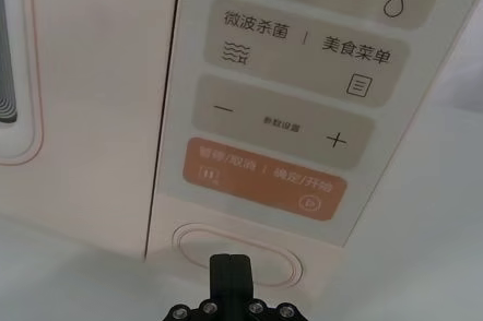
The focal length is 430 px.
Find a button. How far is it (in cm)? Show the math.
Location: (278, 268)
Endpoints: (173, 236), (300, 276)
Size in pixels = sqrt((300 - 173)**2 + (276 - 236)**2) = 133 px
Real size ~ 5.8 cm
Distance from the camera = focal length * real size / size in pixels = 430 * 5.8 / 133 = 18.8 cm
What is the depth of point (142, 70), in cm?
14.7
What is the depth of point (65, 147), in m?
0.178
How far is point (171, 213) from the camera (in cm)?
18.2
